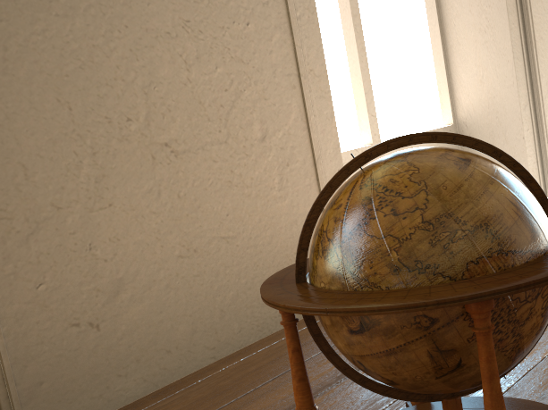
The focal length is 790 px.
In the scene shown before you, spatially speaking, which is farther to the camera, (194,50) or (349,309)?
(194,50)

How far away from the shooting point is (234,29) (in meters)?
5.98

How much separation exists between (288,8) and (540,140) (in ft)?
16.6

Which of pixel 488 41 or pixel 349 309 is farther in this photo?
pixel 488 41

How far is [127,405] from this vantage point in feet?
16.4

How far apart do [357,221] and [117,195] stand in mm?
2742

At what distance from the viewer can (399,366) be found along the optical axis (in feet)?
8.61

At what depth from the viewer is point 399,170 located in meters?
2.69

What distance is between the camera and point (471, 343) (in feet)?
8.27

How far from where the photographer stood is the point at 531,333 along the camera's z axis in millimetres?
2623

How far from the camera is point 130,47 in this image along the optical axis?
17.2 feet

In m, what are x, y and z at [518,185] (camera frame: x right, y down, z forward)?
(0.84, -0.07, 2.71)

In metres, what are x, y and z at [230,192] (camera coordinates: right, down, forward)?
(-0.32, -0.09, 5.82)

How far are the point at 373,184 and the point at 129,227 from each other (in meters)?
2.74

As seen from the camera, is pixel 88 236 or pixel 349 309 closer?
pixel 349 309

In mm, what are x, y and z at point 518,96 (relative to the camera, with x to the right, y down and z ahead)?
(3039, -1356, 9844)

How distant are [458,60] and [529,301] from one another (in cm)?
818

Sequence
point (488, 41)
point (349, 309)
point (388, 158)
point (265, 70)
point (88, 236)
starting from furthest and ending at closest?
point (488, 41) → point (265, 70) → point (88, 236) → point (388, 158) → point (349, 309)

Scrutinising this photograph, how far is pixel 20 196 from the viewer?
4.57 meters

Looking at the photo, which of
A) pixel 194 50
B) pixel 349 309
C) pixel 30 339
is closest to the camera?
pixel 349 309

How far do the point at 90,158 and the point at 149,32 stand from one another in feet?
3.31

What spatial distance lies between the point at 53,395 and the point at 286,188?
2.50 m

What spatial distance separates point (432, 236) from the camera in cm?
250
